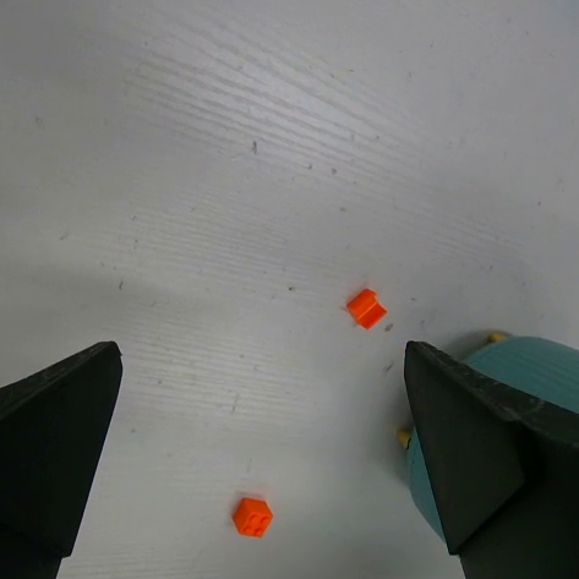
Q1. Planning a pinch grasp: is the tiny orange plastic brick near (254, 517) narrower than the 1 centimeter finger gap?
A1. No.

Q2. Estimate depth: the tiny orange plastic brick near (254, 517).
A2. 27.2 centimeters.

